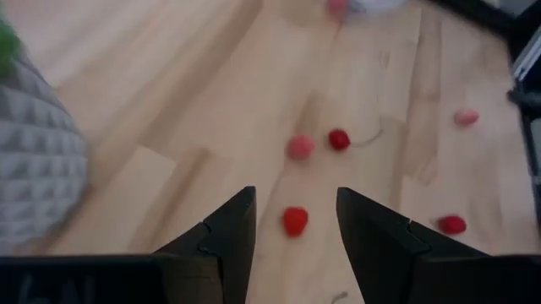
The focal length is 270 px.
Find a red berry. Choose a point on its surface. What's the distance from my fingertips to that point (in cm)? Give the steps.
Where the fingertips would meet: at (297, 202), depth ~ 11.0 cm
Red berry: at (296, 214), depth ~ 25.2 cm
Ahead = object depth - fingertip depth = 25.2 - 11.0 = 14.2 cm
Right of the fingertips ~ 1.2 cm
Down from the fingertips ~ 3.6 cm
Straight-line distance = sqrt(ahead**2 + right**2 + down**2) = sqrt(14.2**2 + 1.2**2 + 3.6**2) = 14.7 cm
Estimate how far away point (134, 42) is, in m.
0.312
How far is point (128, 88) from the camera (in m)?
0.283
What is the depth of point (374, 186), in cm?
30.9
